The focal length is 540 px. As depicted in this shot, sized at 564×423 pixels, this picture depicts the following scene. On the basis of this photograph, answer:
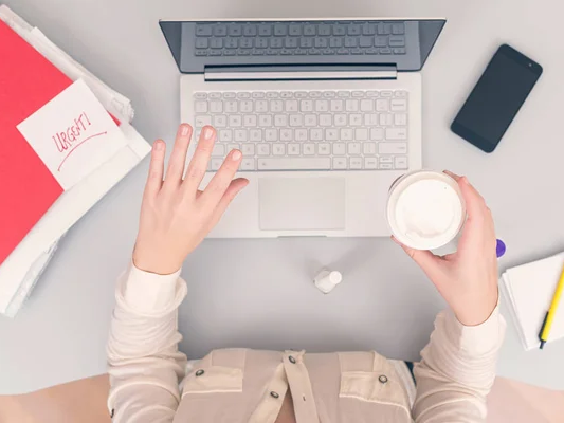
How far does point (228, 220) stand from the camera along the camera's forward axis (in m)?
0.89

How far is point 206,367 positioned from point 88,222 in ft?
1.03

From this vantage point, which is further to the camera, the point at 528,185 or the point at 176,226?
the point at 528,185

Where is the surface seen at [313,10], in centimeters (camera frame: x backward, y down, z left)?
(-92, -35, -5)

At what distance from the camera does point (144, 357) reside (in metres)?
0.83

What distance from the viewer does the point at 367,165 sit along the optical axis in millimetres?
882

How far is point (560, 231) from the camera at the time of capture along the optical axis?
0.90 metres

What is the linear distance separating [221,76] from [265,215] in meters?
0.24

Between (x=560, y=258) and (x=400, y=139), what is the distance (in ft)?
1.11

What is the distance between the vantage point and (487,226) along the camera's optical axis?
2.30ft

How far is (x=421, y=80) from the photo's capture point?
2.97 ft

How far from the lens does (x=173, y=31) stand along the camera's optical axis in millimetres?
835

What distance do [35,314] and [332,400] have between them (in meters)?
0.51

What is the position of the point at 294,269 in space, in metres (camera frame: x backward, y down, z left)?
(-0.91, 0.10, -0.02)

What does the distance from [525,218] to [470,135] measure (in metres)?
0.17

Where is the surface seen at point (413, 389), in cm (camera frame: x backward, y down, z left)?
(-88, 29, -22)

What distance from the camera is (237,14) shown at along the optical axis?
92 cm

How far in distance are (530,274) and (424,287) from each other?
0.18m

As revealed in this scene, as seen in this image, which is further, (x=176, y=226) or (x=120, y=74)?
(x=120, y=74)

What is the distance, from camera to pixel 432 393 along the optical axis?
2.71ft

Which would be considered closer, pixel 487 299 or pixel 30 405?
pixel 487 299
